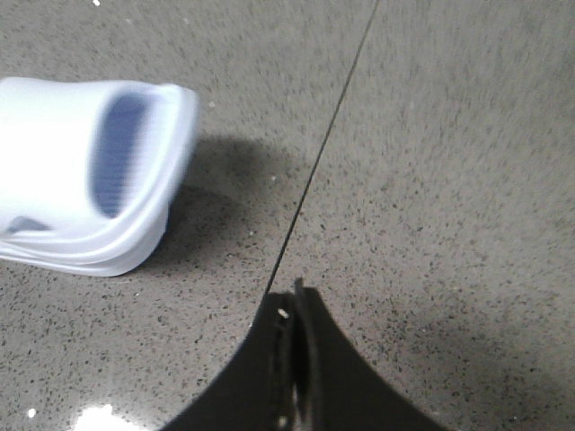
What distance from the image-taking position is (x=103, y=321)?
28.4cm

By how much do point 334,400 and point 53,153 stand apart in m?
0.21

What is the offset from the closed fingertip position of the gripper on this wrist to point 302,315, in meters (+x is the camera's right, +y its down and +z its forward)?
(0.001, -0.008, -0.019)

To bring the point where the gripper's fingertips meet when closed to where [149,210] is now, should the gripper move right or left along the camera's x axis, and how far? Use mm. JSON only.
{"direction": "left", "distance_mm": 71}

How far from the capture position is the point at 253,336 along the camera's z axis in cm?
9.0

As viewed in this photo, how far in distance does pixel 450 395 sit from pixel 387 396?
20.2 cm

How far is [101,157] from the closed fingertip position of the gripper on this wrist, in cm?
15.9

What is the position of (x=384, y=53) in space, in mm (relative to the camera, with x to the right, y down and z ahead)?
(79, -119, 350)

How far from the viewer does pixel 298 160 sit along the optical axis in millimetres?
317

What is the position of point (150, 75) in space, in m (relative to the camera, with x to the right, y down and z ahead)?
(-0.112, -0.108, 0.371)

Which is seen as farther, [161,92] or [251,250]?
[251,250]

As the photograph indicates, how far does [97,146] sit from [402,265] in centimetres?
18.7

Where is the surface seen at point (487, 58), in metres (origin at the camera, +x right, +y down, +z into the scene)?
(0.152, -0.110, 0.335)

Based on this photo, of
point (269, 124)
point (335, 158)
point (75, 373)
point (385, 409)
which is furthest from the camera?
point (269, 124)

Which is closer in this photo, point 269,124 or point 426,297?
point 426,297

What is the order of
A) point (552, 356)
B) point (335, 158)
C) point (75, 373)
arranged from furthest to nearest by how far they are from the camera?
point (335, 158), point (75, 373), point (552, 356)

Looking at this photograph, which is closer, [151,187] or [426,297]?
[151,187]

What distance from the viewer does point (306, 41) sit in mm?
365

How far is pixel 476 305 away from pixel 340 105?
0.17 metres

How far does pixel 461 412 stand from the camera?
237mm

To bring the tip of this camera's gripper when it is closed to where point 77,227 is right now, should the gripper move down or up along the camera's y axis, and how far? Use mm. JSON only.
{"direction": "up", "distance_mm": 20}

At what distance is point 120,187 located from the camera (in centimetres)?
23.5

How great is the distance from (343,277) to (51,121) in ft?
0.61

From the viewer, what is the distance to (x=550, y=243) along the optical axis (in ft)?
0.89

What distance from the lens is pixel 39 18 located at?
41.9cm

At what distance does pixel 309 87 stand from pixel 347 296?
166 millimetres

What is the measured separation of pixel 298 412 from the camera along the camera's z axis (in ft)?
0.35
